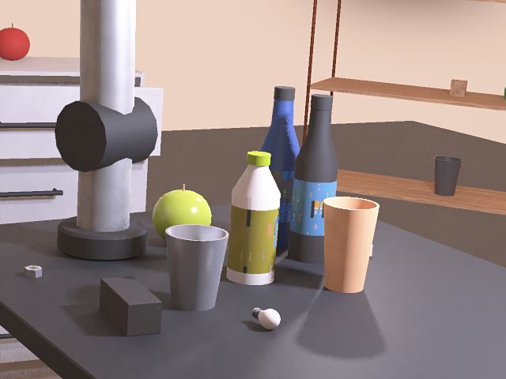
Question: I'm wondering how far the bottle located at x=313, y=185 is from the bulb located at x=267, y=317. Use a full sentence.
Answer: The estimated distance from the bottle located at x=313, y=185 to the bulb located at x=267, y=317 is 0.31 m.

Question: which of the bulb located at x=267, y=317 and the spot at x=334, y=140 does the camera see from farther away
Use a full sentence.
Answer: When the bulb located at x=267, y=317 and the spot at x=334, y=140 are compared by camera distance, the farther is the spot at x=334, y=140.

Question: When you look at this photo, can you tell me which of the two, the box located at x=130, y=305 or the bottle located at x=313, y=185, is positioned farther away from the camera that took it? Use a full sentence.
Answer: Checking the box located at x=130, y=305 against the bottle located at x=313, y=185, the farther from the camera turns out to be the bottle.

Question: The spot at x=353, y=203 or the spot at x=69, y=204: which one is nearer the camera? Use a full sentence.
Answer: Checking the spot at x=353, y=203 against the spot at x=69, y=204, the one with less depth is the spot at x=353, y=203.

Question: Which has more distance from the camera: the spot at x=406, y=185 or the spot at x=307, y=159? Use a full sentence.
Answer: Of the spot at x=307, y=159 and the spot at x=406, y=185, the one with the larger depth is the spot at x=406, y=185.

